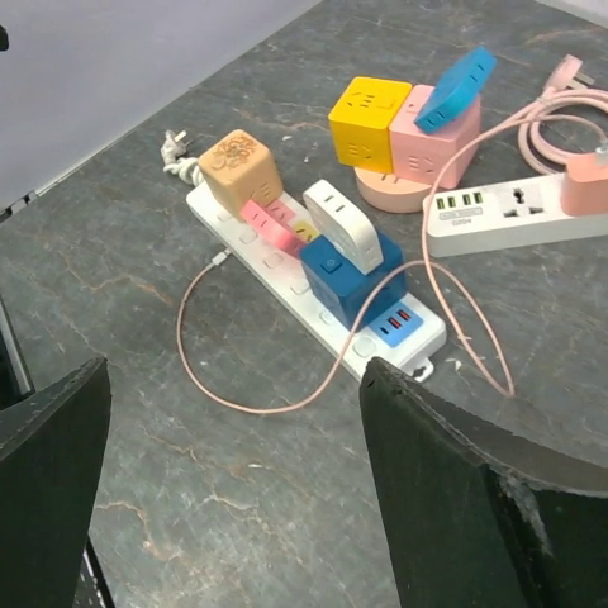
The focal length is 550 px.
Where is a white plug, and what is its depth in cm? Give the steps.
Position in the image: (342, 222)
Endpoints: (308, 189), (381, 263)
Apparent size = sqrt((381 - 308)^2 + (263 - 189)^2) = 104 px
True size: about 7.2 cm
Depth = focal length * true size / apparent size = 550 * 7.2 / 104 = 38.1 cm
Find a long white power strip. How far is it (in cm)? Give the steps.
Position in the image: (498, 215)
Endpoints: (526, 179), (535, 243)
Apparent size = sqrt((535 - 526)^2 + (243 - 179)^2) = 65 px
True size: about 5.6 cm
Depth = focal length * true size / apparent size = 550 * 5.6 / 65 = 47.4 cm
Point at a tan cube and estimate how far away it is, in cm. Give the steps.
Position in the image: (237, 165)
Endpoints: (211, 188), (272, 157)
Apparent size = sqrt((272 - 211)^2 + (188 - 157)^2) = 68 px
True size: about 6.4 cm
Depth = focal length * true size / apparent size = 550 * 6.4 / 68 = 51.8 cm
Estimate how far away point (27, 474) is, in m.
0.09
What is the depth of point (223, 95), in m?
0.71
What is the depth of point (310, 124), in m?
0.63
